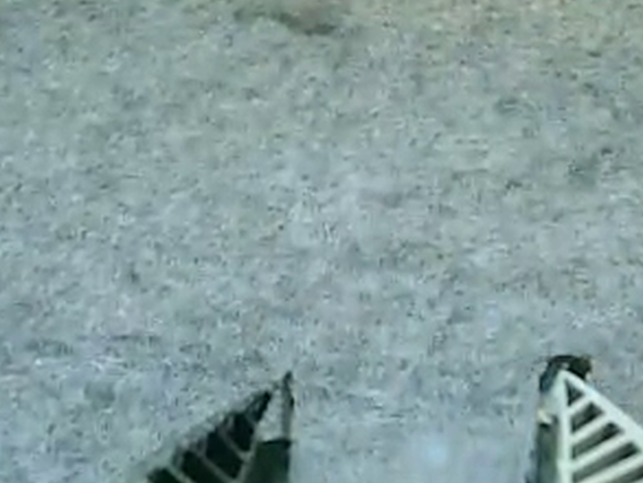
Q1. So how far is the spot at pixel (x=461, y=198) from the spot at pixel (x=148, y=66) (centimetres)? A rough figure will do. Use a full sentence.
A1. The estimated distance from the spot at pixel (x=148, y=66) to the spot at pixel (x=461, y=198) is 10 cm.

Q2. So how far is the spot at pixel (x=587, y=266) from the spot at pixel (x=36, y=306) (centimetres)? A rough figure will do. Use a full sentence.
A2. The estimated distance from the spot at pixel (x=36, y=306) to the spot at pixel (x=587, y=266) is 14 cm.

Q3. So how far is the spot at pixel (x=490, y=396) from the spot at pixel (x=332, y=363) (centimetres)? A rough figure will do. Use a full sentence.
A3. The estimated distance from the spot at pixel (x=332, y=363) to the spot at pixel (x=490, y=396) is 4 cm.

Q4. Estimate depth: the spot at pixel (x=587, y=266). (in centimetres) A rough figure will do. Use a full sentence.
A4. The spot at pixel (x=587, y=266) appears at a camera distance of 24 cm.

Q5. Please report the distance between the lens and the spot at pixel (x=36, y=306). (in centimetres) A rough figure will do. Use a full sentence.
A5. From where the picture was taken, the spot at pixel (x=36, y=306) is about 25 cm away.

